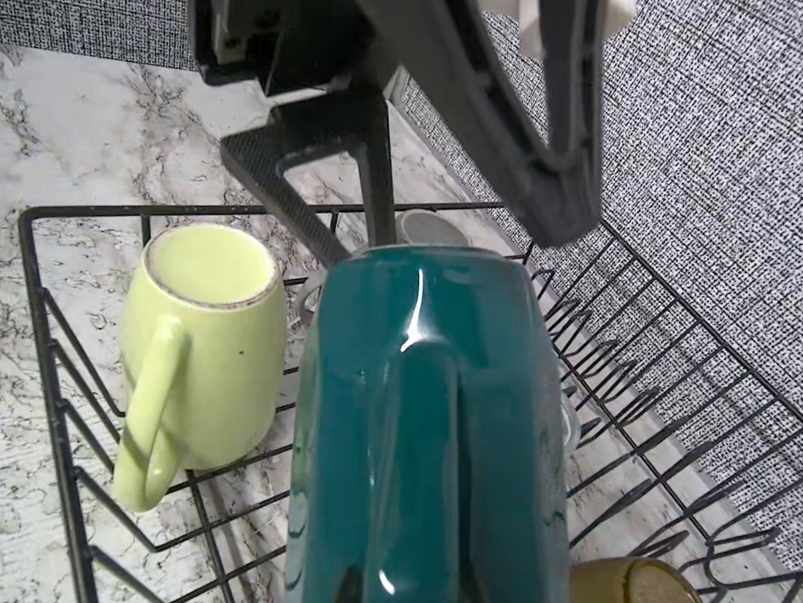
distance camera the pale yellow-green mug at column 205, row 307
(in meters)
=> about 0.194 m
